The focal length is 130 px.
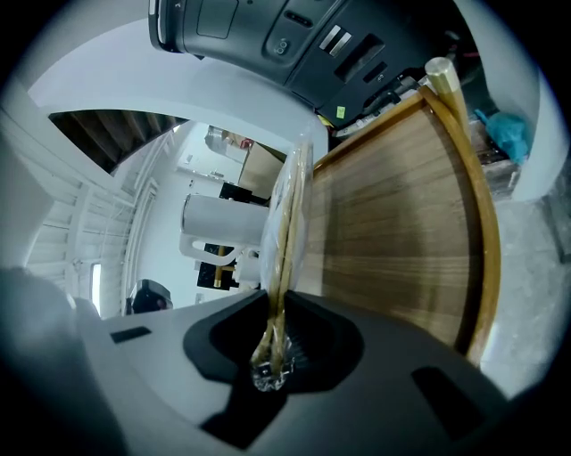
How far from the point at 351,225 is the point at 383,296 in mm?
85

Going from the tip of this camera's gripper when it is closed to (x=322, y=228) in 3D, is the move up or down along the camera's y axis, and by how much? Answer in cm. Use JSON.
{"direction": "up", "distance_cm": 5.2}

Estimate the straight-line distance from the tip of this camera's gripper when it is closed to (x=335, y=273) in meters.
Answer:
0.097

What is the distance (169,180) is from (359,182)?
3.724m

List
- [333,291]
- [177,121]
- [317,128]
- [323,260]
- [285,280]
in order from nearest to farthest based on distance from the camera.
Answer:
[285,280], [333,291], [323,260], [317,128], [177,121]

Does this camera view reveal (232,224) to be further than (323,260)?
Yes

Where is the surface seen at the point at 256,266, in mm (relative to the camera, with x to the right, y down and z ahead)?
(-61, 105, 352)

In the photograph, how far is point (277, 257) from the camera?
4.14 inches

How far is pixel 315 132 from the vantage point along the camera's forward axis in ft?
2.030

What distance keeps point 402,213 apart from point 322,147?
69.0cm

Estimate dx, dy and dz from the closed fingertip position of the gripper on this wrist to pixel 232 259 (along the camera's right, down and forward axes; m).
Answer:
(-0.129, 0.040, 0.270)

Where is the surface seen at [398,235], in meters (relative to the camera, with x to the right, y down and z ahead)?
(0.108, 0.007, 0.099)

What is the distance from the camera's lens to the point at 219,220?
34.6 centimetres

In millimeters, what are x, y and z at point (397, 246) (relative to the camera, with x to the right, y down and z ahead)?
(107, 17, 99)

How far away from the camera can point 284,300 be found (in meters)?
0.099

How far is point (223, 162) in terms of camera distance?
299.9 cm

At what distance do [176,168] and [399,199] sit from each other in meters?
3.842

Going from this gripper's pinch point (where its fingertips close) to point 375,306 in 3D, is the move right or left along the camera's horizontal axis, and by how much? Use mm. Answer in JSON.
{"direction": "right", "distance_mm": 100}

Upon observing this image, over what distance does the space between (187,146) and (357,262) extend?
401.7 cm

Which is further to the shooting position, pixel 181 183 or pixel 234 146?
pixel 181 183

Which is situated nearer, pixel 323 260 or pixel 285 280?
pixel 285 280

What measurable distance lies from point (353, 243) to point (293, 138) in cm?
60.8

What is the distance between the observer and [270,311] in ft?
0.325

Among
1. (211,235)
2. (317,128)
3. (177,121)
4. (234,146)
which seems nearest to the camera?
(211,235)

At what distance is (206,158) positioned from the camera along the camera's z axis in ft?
9.393

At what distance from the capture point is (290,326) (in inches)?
3.61

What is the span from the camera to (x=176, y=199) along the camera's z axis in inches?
101.72
